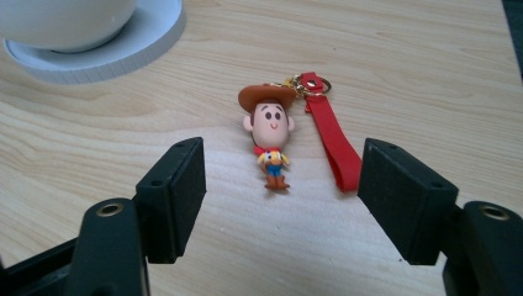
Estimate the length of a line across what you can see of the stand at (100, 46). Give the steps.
True size ≈ 14.7 cm
Opposite edges: (25, 68), (186, 21)
Size in pixels = √((186 - 25)² + (68 - 21)²) = 168 px
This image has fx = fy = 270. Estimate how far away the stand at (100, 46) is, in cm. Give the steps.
Distance = focal length × true size / size in pixels = 270 × 14.7 / 168 = 23.6 cm
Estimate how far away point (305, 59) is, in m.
0.244
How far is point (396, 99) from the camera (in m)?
0.215
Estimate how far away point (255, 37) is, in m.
0.264
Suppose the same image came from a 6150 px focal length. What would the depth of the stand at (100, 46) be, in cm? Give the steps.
Distance = focal length × true size / size in pixels = 6150 × 14.7 / 168 = 538.1 cm
